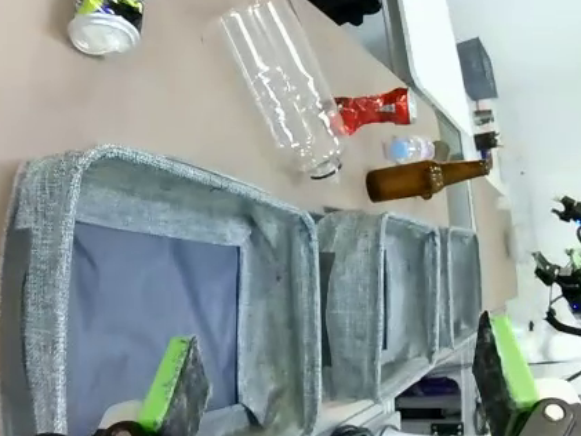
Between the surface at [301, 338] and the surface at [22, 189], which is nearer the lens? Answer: surface at [22, 189]
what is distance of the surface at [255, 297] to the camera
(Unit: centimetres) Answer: 49
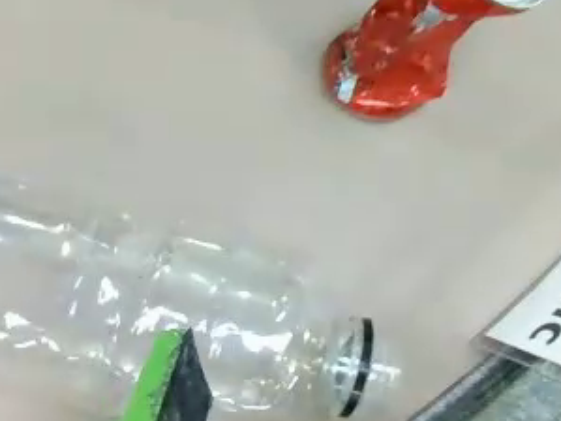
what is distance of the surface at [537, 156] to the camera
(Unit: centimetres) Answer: 34
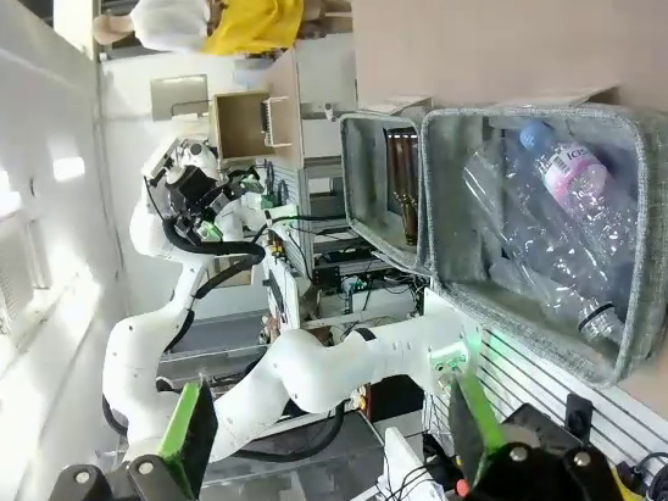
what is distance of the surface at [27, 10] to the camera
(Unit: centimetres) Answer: 270
